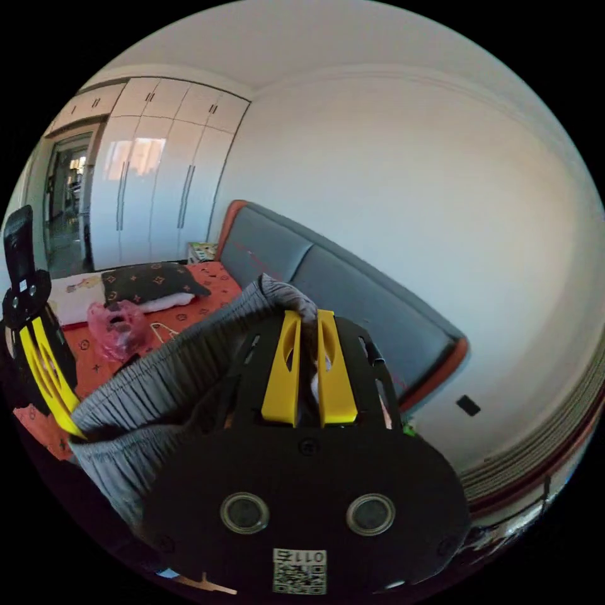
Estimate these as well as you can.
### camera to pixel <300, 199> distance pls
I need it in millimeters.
around 1198 mm

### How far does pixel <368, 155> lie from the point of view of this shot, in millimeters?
around 819 mm

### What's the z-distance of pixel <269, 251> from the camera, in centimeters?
around 127.3 cm

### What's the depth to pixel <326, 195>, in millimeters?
around 1066 mm

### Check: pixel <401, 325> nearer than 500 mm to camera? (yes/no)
no

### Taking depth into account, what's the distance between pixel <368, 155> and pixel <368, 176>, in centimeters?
around 15.6 cm

